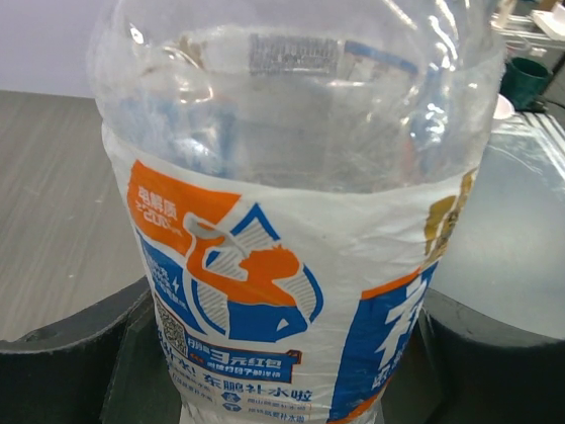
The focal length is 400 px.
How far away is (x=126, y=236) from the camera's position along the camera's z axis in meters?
0.54

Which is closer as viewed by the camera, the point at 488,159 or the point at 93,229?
the point at 93,229

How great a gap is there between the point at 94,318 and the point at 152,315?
0.01 m

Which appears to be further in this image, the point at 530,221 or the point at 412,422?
the point at 530,221

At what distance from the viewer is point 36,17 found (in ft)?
2.16

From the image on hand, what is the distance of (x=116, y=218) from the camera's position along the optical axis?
1.810 feet

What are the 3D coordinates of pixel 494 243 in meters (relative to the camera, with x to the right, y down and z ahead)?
(0.329, 0.049, 0.605)

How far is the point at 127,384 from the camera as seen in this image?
0.08 meters

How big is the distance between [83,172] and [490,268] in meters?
0.62

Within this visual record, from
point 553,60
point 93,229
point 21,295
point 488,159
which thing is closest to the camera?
point 21,295

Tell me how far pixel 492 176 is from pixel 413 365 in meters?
0.73

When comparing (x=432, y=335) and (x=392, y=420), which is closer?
(x=432, y=335)

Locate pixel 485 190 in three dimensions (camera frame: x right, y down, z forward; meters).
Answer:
(0.357, -0.037, 0.688)

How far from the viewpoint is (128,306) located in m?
0.09

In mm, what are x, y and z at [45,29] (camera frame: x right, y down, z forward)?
(-401, -308, 672)

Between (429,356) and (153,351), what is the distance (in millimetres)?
64

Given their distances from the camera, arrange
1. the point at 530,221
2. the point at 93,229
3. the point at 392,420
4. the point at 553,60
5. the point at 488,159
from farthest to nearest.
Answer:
the point at 553,60
the point at 488,159
the point at 530,221
the point at 93,229
the point at 392,420

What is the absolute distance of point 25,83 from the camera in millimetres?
740

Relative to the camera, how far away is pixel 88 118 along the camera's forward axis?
2.246 ft

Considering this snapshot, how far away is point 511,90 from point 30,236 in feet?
3.12

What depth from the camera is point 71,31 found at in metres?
0.68

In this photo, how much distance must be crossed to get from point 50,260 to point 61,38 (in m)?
0.41

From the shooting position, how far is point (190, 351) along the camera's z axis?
0.07m
